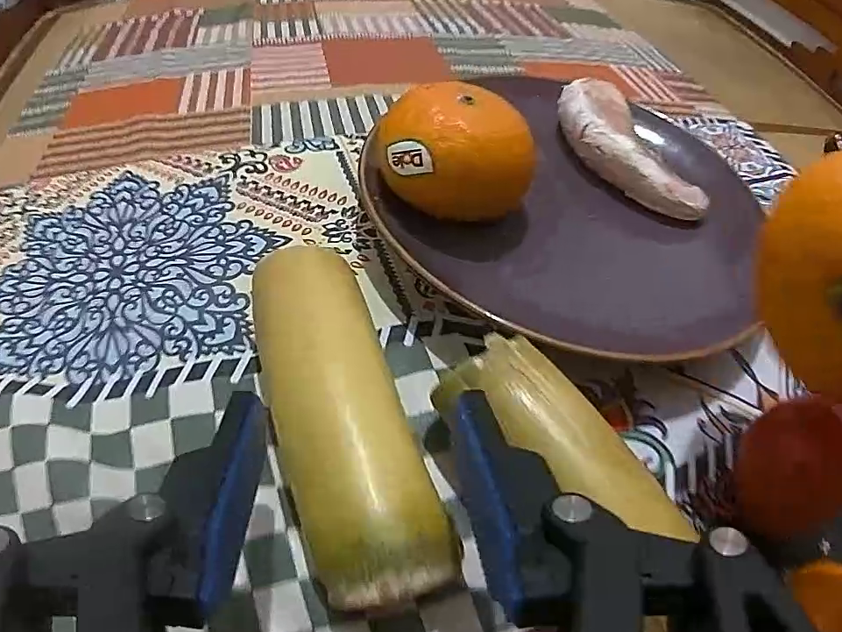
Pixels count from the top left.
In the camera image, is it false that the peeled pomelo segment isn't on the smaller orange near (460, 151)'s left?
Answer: no
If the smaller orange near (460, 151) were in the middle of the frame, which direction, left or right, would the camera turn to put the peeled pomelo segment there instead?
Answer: right
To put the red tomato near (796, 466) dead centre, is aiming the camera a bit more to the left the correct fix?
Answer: no
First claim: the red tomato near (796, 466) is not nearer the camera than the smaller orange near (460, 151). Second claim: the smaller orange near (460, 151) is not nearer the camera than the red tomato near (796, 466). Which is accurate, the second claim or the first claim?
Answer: the second claim
